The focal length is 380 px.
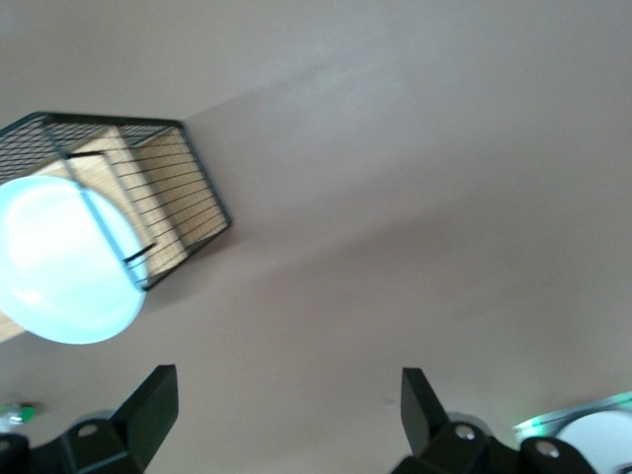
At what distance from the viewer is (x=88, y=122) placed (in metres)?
0.331

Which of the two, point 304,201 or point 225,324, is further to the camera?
point 225,324

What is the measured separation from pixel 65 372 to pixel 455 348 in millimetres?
651

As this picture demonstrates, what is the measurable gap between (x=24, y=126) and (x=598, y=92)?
601 millimetres

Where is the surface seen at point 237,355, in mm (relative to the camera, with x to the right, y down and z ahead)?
(-130, 189, 613)

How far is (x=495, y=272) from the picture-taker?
53.9 centimetres

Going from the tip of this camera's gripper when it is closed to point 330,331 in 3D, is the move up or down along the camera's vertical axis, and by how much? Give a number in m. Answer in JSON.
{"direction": "down", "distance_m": 0.083}

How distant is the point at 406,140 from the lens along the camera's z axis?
1.638ft

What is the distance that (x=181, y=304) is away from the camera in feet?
1.953

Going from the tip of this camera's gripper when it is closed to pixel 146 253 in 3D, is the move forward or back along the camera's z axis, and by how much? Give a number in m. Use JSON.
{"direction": "forward", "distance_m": 0.229}

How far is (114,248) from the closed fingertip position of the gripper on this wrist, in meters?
0.261

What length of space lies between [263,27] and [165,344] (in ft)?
1.618

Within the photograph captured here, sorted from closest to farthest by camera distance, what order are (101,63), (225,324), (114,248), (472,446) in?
(472,446)
(114,248)
(101,63)
(225,324)

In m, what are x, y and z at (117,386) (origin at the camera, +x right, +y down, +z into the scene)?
(-0.346, 0.255, 0.651)

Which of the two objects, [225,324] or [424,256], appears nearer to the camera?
[424,256]

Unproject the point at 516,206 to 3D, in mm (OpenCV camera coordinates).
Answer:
(267, -43, 511)

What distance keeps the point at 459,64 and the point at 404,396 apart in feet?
1.475

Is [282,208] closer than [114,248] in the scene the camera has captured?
No

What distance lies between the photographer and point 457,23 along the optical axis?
45.6 centimetres

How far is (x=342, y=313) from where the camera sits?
57.7 centimetres

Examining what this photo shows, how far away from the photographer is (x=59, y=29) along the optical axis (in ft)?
1.627

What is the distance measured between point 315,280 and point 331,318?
0.213 feet

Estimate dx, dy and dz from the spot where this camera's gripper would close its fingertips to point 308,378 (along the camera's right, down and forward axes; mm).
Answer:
(-5, 166, 450)

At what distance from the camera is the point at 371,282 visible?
0.559 meters

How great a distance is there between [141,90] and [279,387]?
48.9 centimetres

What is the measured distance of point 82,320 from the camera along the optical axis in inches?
16.90

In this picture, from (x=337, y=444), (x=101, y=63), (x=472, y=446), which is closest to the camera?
(x=472, y=446)
